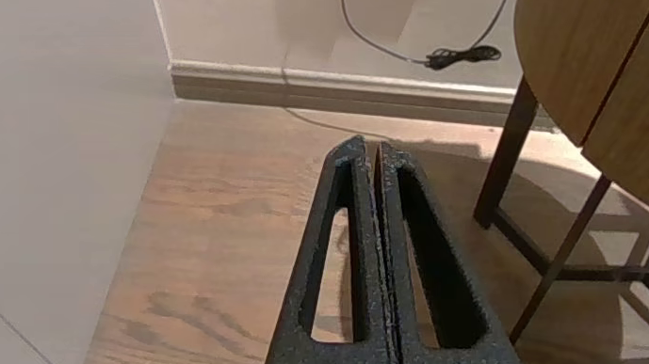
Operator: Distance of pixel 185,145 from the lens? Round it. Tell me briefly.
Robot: The distance between the lens and pixel 185,145 is 42 in.
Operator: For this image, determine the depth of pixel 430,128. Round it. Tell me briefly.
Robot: From the lens, pixel 430,128 is about 43 in away.
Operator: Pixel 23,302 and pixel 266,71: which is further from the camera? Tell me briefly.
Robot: Of the two, pixel 23,302 and pixel 266,71, the farther is pixel 266,71.
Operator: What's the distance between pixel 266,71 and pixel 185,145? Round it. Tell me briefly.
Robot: The distance of pixel 266,71 from pixel 185,145 is about 8 in.
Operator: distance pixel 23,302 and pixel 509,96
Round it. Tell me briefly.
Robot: The direct distance between pixel 23,302 and pixel 509,96 works out to 32 in.
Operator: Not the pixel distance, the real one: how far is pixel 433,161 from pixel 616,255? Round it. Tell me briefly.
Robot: The distance from pixel 433,161 to pixel 616,255 is 13 in.
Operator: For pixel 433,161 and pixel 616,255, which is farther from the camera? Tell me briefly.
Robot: Of pixel 433,161 and pixel 616,255, the camera is farther from pixel 433,161.
